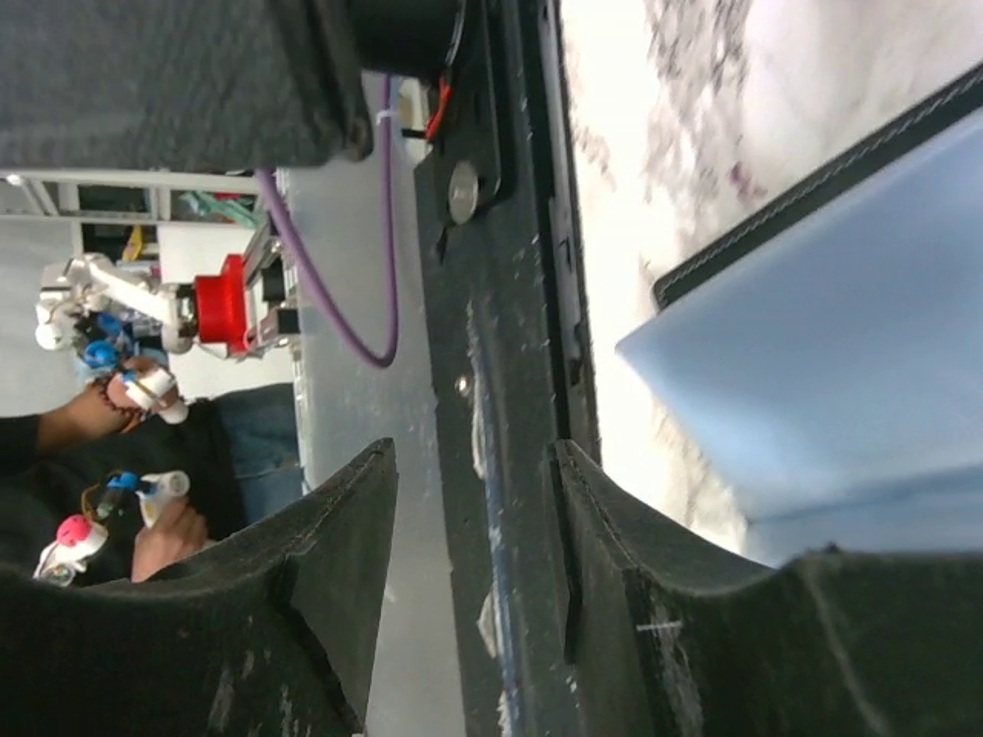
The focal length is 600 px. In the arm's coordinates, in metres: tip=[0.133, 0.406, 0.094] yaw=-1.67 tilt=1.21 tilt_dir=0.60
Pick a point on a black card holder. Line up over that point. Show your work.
Black card holder: pixel (957, 99)
Where the gripper would land: (701, 423)
Offset right in the image ≈ 0.072 m
Offset up in the image ≈ 0.074 m
Image right, in the arm's axes = (cos(yaw), sin(yaw)) = (cos(-1.67), sin(-1.67)) = (-0.099, -0.995)
Image up, in the arm's axes = (-sin(yaw), cos(yaw)) = (0.995, -0.099)
Move = offset right * image right + offset up * image up = 0.072 * (-0.099, -0.995) + 0.074 * (0.995, -0.099) = (0.067, -0.079) m
Target = tip + move = (0.133, 0.406) + (0.067, -0.079) = (0.200, 0.327) m
Length of the move = sqrt(0.067^2 + (-0.079)^2) = 0.104 m
Lined up to begin with (within 0.02 m)? 0.104 >= 0.02, so no
